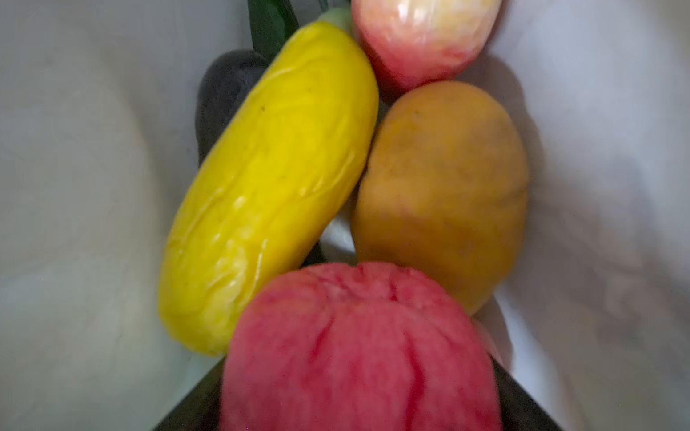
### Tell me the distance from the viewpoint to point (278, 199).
Approx. 8.1 centimetres.

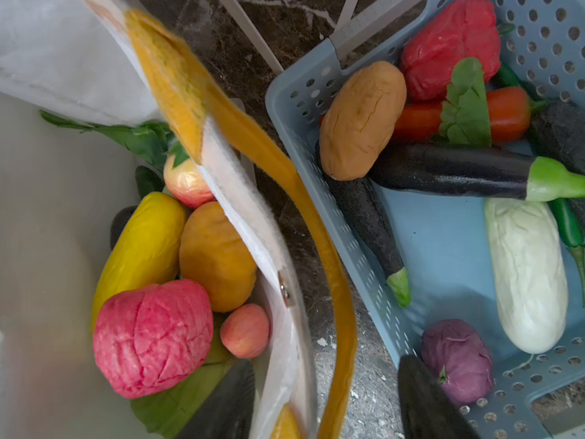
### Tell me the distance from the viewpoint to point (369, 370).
Approx. 26.1 centimetres.

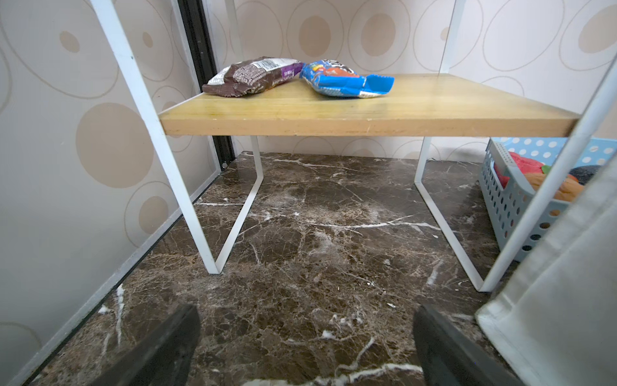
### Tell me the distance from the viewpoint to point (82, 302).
Approx. 25.8 centimetres.

